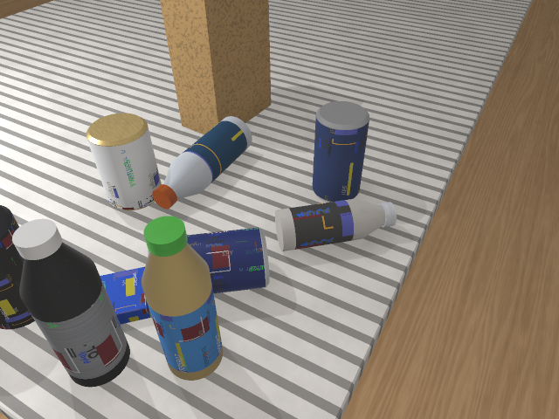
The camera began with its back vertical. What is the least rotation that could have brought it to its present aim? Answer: 42 deg
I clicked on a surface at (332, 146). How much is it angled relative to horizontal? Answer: 90 deg
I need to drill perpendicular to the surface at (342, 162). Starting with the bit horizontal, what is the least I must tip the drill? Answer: 0 deg
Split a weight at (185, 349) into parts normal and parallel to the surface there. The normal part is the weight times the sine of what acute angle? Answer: 0 deg
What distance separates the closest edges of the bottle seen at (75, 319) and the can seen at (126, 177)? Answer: 7.3 inches
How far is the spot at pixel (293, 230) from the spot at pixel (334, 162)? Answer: 4.3 inches
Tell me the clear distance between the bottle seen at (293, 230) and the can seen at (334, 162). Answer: 1.3 inches
